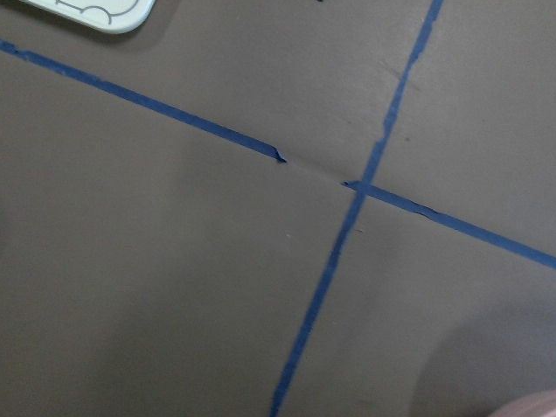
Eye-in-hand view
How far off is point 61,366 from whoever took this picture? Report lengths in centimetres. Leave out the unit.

33.9

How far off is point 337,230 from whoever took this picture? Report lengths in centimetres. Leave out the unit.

35.8

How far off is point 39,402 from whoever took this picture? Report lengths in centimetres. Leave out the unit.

33.5

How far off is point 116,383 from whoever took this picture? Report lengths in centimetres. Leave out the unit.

33.8

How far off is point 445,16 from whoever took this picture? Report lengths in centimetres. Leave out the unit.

38.6

